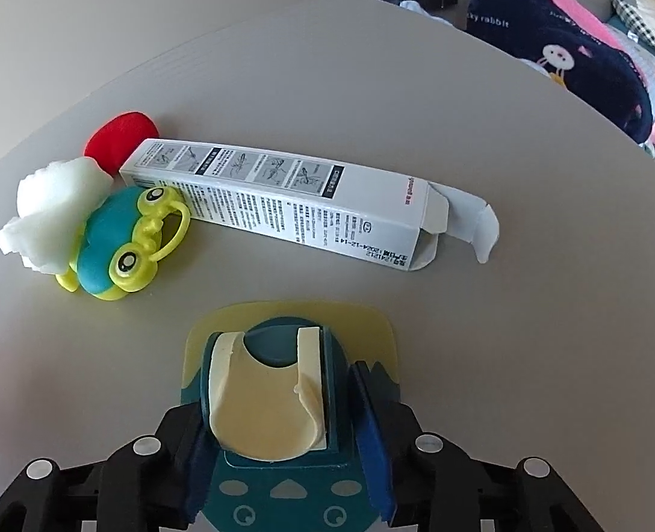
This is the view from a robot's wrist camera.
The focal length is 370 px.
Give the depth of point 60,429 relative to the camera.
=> 11.5 cm
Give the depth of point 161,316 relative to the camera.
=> 14.3 cm
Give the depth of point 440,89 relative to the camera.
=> 22.4 cm
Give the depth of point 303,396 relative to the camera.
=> 8.5 cm
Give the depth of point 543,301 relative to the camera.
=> 14.3 cm
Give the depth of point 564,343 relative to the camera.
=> 13.2 cm
